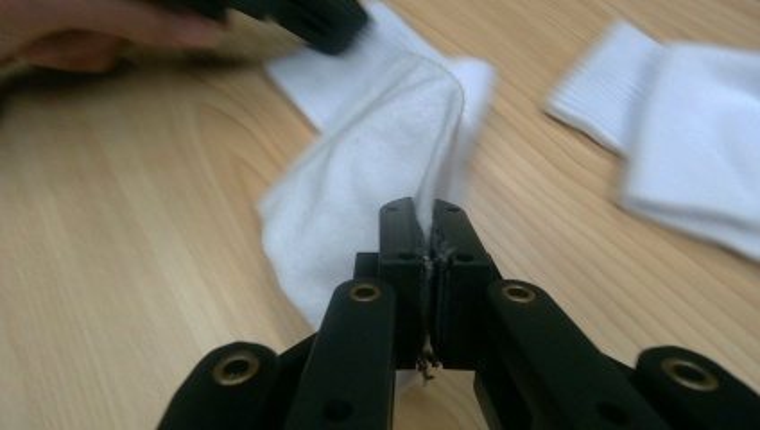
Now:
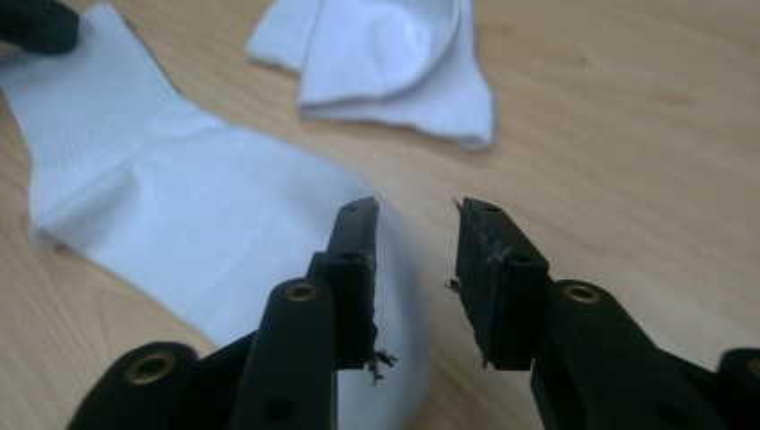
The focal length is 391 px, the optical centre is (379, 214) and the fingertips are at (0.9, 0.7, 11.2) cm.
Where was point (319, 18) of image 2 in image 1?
[653, 91]
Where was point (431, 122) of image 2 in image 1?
out of view
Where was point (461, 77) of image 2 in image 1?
out of view
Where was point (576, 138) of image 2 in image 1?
out of view
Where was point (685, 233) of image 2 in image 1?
out of view
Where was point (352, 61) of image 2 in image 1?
[704, 162]
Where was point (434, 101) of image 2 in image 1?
out of view
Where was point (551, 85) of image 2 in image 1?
out of view
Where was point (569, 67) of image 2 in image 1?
out of view
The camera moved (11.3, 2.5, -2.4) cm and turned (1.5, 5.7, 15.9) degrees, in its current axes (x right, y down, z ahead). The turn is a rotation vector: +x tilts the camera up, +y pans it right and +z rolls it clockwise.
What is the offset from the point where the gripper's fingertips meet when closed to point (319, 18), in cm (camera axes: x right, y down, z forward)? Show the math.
Match in image 1: (653, 91)
Lens distortion: small
With the camera's turn undone = (653, 91) rotated by (-1.5, -5.7, -15.9) degrees = (558, 48)
Shift in x = 558 - 319 = 239 px
Pixels from centre = 558 - 379 = 179 px
Depth = (focal length * move right - pixels from centre * move ahead) / shift = (391 * 11.3 - 179 * (-2.4)) / 239 = (4418.3 - (-429.6)) / 239 = 4847.9 / 239 = 20.3 cm
Right of the camera = (x - centre x) * depth / focal length = (319 - 379) * 20.3 / 391 = -3.1 cm
Down from the camera = (y - centre y) * depth / focal length = (18 - 214) * 20.3 / 391 = -10.2 cm
From the fingertips = (right, down, depth) - fingertips = (-3.1, -10.2, 20.3) - (0.9, 0.7, 11.2) = (-4.0, -10.9, 9.1) cm
Would closing now pinch that exact spot? no
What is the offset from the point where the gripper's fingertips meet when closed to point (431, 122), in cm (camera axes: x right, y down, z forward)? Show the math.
Match in image 1: out of view, so can't triangulate
Depth ≈ 17.1 cm
Right of the camera = (x - centre x) * depth / focal length = (431 - 379) * 17.1 / 391 = 2.3 cm
Down from the camera = (y - centre y) * depth / focal length = (122 - 214) * 17.1 / 391 = -4.0 cm
From the fingertips = (right, down, depth) - fingertips = (2.3, -4.0, 17.1) - (0.9, 0.7, 11.2) = (1.4, -4.7, 5.9) cm
Would closing now pinch that exact spot? no
